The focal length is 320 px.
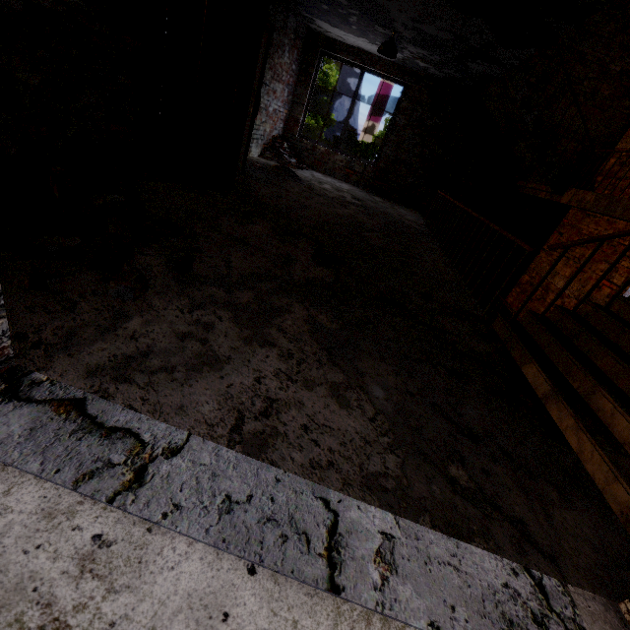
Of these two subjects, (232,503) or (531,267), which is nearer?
(232,503)

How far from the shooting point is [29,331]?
1.32 m

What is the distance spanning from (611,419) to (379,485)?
1717 mm

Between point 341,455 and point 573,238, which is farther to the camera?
point 573,238

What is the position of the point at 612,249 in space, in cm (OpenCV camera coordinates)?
(679, -149, 719)

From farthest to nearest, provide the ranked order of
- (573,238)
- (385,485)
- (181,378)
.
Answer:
1. (573,238)
2. (181,378)
3. (385,485)

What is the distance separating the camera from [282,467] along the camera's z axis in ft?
3.87

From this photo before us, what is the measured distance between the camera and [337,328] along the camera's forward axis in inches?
85.4

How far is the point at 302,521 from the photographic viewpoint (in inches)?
41.0

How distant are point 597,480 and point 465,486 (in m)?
0.92

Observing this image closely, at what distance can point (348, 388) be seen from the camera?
5.51ft

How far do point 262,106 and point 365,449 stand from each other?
8.25 metres

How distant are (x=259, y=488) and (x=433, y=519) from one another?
2.23ft

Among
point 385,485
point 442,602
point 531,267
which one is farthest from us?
point 531,267

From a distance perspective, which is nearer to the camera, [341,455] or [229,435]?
[229,435]

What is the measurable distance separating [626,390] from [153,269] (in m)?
3.24

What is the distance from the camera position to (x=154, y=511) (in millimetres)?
929

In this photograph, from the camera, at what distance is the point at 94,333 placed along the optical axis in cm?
142

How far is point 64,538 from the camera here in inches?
32.4

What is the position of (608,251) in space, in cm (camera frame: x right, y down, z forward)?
(678, -147, 727)

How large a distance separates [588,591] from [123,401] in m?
1.87

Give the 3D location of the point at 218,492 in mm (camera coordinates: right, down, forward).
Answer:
(-317, 581, 1030)

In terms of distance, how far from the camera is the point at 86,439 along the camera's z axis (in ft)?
3.39
